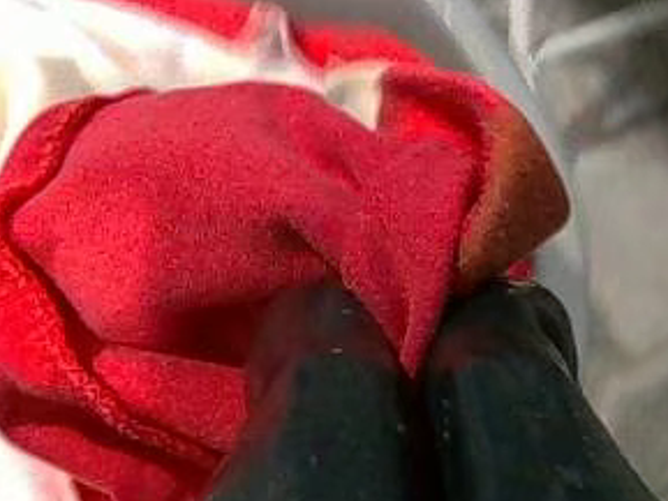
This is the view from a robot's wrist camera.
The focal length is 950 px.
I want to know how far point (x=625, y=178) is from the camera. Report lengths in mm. 974 mm
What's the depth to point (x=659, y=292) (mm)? 920 mm
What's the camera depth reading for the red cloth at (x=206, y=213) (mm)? 97 mm
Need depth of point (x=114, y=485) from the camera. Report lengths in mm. 109 mm
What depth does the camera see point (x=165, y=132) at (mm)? 110 mm
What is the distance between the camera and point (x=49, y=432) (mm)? 114 mm
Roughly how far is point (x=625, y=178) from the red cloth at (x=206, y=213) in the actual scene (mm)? 934 mm
